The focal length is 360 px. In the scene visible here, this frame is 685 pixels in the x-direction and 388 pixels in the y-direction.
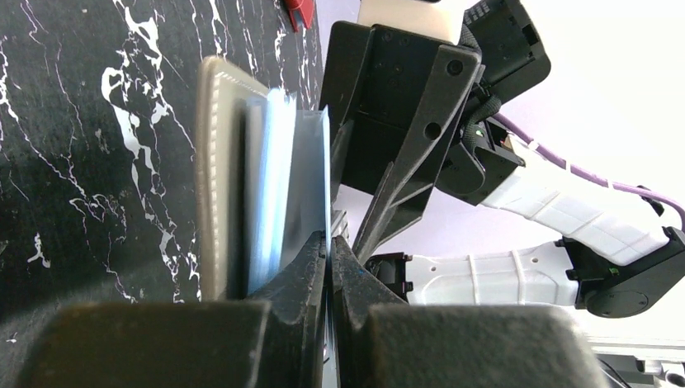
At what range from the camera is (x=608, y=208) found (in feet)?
1.090

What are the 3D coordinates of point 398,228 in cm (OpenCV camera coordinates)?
(3.3, 2.0, 21.1)

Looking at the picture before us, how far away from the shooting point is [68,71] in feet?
0.560

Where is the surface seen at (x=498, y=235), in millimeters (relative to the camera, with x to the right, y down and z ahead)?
(321, 86, 738)

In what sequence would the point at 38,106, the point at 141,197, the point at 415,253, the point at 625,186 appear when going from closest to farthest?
1. the point at 38,106
2. the point at 141,197
3. the point at 625,186
4. the point at 415,253

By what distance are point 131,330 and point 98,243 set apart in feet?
0.609

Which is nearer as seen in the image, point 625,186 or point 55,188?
point 55,188

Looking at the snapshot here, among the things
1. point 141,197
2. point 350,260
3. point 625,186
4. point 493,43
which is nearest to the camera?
point 350,260

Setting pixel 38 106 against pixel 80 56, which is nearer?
pixel 38 106

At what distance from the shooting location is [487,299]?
43.6 cm

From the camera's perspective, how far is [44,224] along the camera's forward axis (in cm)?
15.5

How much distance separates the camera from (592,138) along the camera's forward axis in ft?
2.158

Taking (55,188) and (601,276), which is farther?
(601,276)

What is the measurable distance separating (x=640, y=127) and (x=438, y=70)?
0.666 metres

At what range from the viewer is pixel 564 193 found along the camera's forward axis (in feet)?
1.053

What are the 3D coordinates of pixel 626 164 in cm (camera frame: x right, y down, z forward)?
(51.8, -5.3, 65.6)

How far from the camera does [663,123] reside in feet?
2.064

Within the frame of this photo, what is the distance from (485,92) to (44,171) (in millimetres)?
274

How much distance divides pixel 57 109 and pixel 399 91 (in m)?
0.171

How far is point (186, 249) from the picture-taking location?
0.253 m

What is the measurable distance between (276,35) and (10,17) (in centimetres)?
33.7

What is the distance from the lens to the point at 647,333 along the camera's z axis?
66.1 cm

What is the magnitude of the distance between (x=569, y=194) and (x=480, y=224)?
43.2cm
